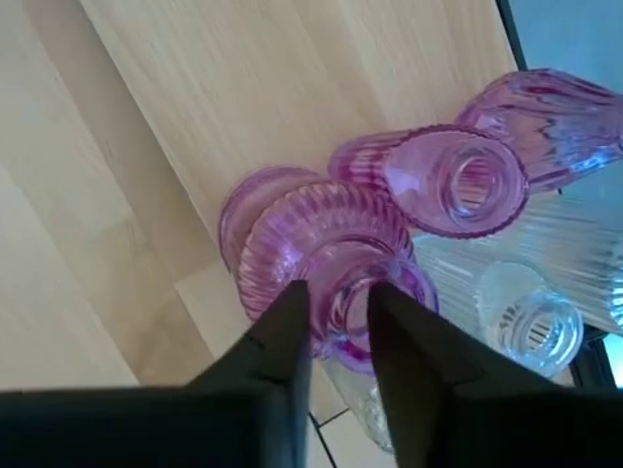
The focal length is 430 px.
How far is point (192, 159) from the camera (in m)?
0.206
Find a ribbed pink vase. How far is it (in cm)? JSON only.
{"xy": [445, 168], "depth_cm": 16.3}
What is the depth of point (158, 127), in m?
0.201
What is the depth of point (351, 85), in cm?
21.9
